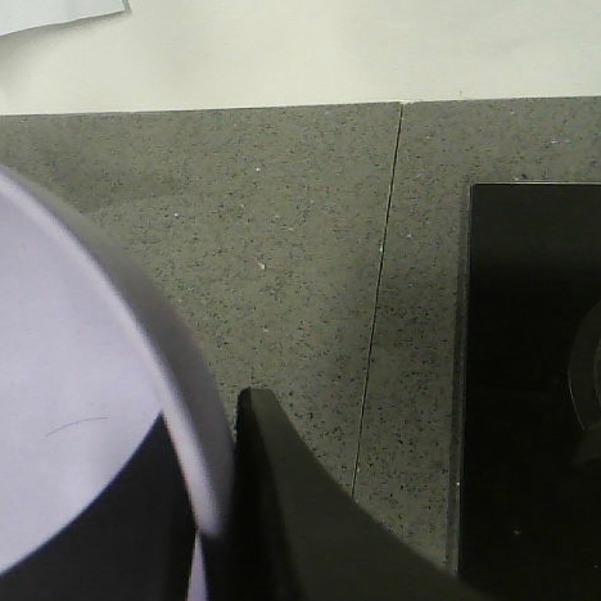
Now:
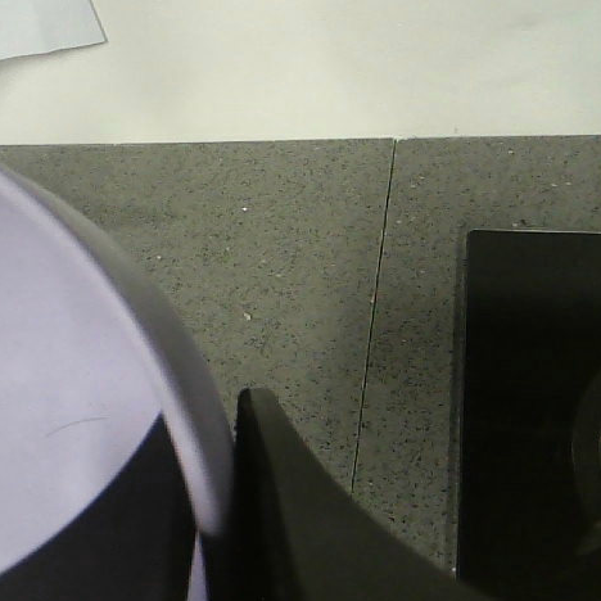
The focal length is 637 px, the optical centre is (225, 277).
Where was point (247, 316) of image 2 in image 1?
[261, 266]
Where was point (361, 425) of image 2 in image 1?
[370, 360]
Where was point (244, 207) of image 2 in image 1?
[257, 168]
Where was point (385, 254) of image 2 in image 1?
[393, 208]
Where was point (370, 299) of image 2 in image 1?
[378, 248]
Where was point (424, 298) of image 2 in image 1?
[430, 246]
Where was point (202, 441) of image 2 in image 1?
on the gripper
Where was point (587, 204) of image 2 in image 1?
[585, 159]
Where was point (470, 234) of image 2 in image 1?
[473, 187]
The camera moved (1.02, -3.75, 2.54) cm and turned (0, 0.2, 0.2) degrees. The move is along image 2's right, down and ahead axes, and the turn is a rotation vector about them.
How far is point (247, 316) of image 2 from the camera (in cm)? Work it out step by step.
Same point in image 1: (261, 266)
Lens distortion: small
With the camera's turn undone = (261, 266) rotated by (0, -0.2, -0.2) degrees = (259, 266)
Parallax in y = 266 - 316 = -50 px
Pixels from centre = 266 - 277 = -11 px
Depth = (focal length * move down - pixels from centre * move ahead) / parallax = (637 * (-3.75) - (-11) * 2.54) / (-50) = (-2388.75 - (-27.94)) / (-50) = -2360.81 / (-50) = 47.2 cm
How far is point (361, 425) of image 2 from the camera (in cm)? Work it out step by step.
Same point in image 1: (370, 360)
Lens distortion: small
With the camera's turn undone = (370, 360) rotated by (0, -0.2, -0.2) degrees = (368, 359)
Parallax in y = 359 - 425 = -66 px
Pixels from centre = 359 - 277 = 82 px
Depth = (focal length * move down - pixels from centre * move ahead) / parallax = (637 * (-3.75) - 82 * 2.54) / (-66) = (-2388.75 - 208.28) / (-66) = -2597.03 / (-66) = 39.3 cm
